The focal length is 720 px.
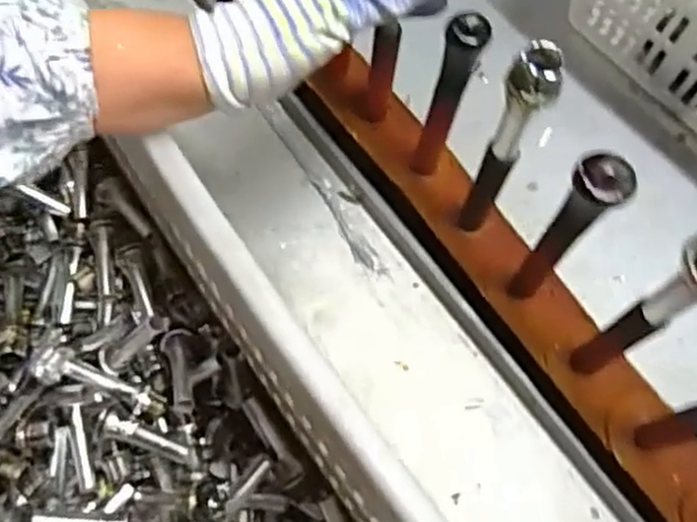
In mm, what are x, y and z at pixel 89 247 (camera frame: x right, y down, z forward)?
(-215, -13, 590)

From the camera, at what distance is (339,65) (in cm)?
51.0

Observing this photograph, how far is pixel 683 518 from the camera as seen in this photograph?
425 millimetres

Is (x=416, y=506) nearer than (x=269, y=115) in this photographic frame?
Yes

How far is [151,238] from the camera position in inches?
22.91

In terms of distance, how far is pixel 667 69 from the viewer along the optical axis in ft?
1.722

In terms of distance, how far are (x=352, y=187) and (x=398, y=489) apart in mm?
224

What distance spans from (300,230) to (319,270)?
3.1 centimetres

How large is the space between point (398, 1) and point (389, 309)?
0.202 m

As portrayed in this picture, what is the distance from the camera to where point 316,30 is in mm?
338

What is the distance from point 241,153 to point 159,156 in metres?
0.126

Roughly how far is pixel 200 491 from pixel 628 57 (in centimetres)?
45.1

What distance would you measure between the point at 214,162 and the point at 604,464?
30.7 cm

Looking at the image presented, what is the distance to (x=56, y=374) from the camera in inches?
21.14

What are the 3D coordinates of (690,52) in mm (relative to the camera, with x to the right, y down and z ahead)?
(238, -148, 500)

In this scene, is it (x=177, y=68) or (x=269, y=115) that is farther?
(x=269, y=115)

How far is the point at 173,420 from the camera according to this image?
0.553 m

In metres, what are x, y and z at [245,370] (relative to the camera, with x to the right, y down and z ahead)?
(-0.076, 0.078, 0.538)

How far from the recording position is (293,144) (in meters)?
0.501

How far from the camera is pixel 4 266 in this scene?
593 mm

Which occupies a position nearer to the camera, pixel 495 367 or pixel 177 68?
pixel 177 68
